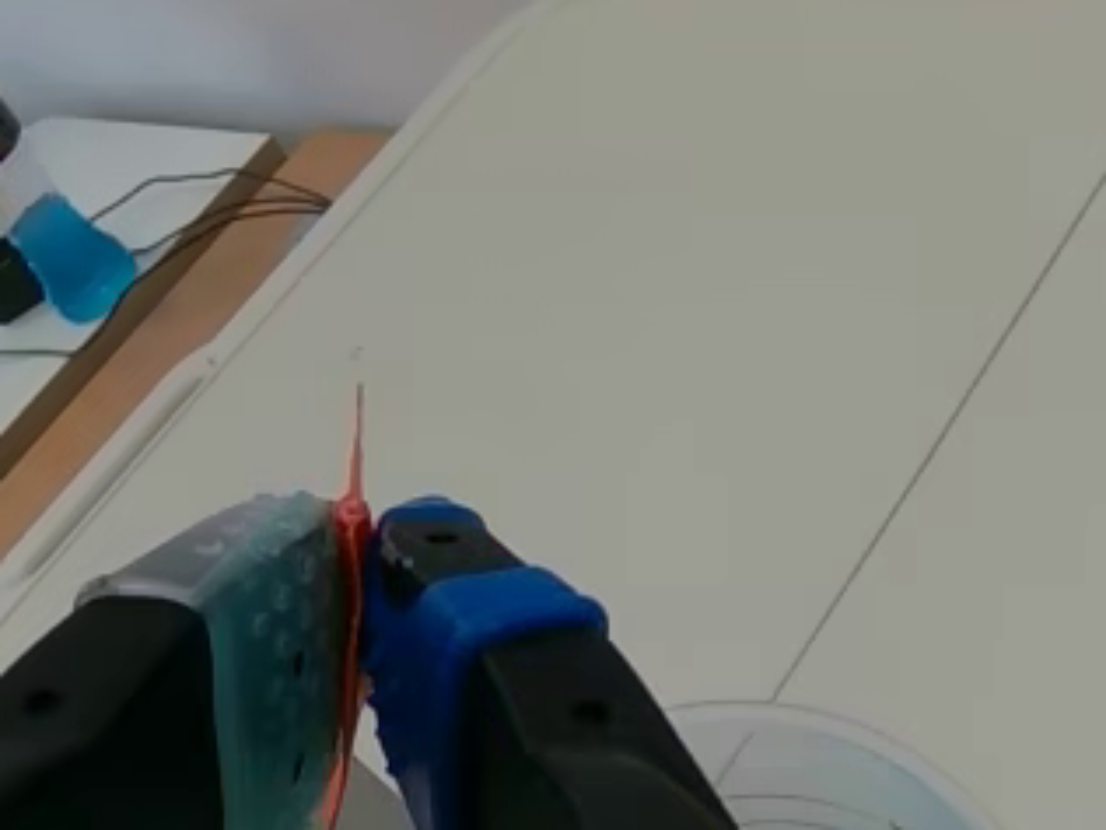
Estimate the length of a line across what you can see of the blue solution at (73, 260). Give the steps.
Real span ≈ 8.6 cm
Endpoints: (25, 212), (114, 301)
Apparent span = sqrt((114 - 25)^2 + (301 - 212)^2) = 126 px
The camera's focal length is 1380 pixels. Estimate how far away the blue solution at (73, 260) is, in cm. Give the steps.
Depth = focal length * real span / apparent span = 1380 * 8.6 / 126 = 94.2 cm
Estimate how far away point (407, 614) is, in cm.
11.3
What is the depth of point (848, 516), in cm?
33.4
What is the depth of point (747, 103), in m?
0.449
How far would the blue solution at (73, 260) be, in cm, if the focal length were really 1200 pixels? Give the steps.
Depth = focal length * real span / apparent span = 1200 * 8.6 / 126 = 81.9 cm
